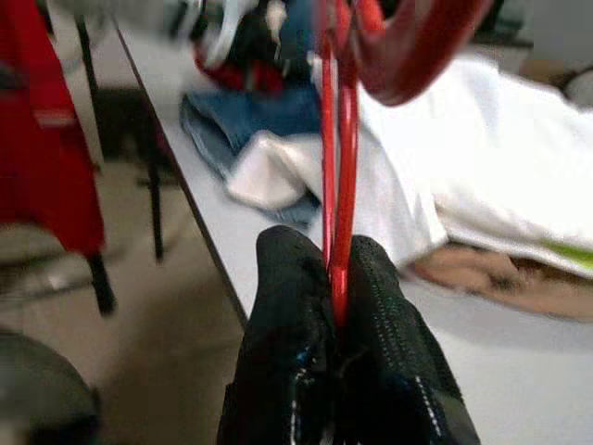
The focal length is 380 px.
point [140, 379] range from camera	32.9 inches
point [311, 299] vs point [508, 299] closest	point [311, 299]
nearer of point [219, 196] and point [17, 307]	point [219, 196]
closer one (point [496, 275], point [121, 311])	point [496, 275]
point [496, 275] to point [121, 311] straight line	36.7 inches
